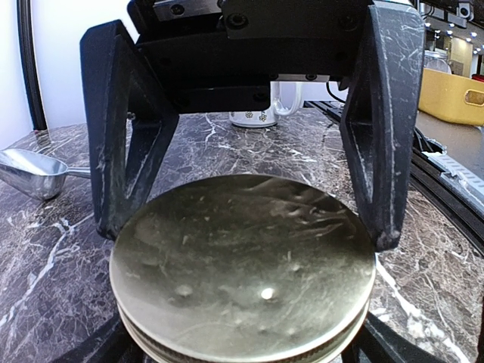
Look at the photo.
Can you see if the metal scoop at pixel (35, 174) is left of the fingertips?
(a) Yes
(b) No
(a) Yes
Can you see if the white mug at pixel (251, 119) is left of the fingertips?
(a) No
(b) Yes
(a) No
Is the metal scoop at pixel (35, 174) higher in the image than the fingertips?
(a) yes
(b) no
(a) yes
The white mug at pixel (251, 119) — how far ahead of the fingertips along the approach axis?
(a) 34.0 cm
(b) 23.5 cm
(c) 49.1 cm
(a) 34.0 cm
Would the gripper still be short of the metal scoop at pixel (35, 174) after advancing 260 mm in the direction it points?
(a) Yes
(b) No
(b) No
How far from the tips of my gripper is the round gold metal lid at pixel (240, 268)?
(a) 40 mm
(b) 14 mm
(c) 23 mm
(a) 40 mm
